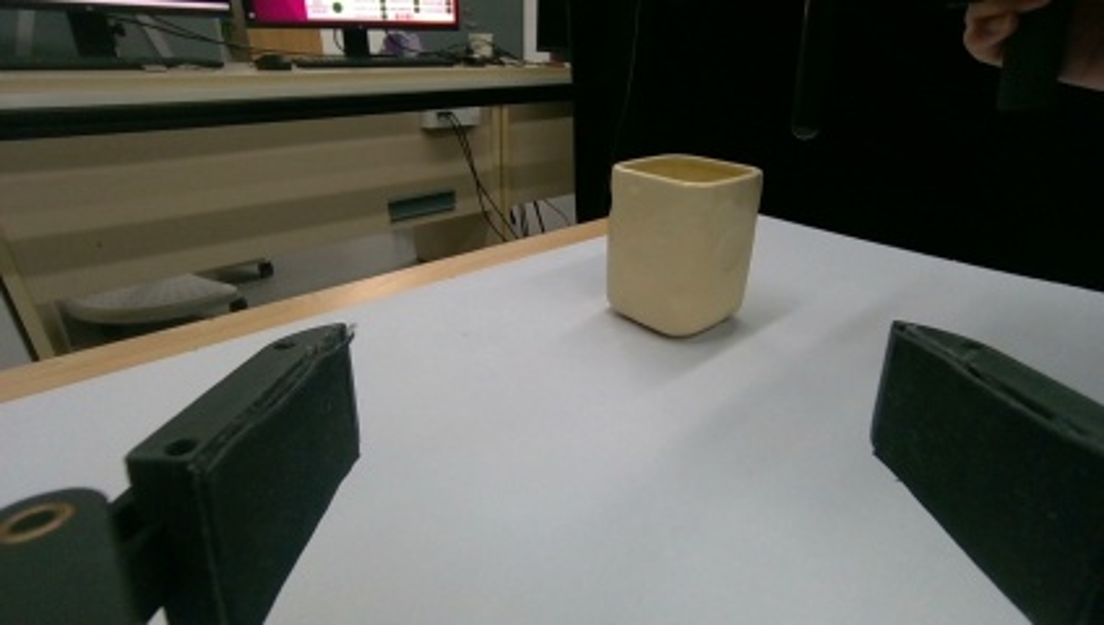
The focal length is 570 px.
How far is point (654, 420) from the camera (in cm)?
31.0
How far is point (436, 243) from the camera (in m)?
2.135
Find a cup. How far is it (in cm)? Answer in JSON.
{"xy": [680, 240], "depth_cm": 35.8}
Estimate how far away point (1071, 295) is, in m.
0.465
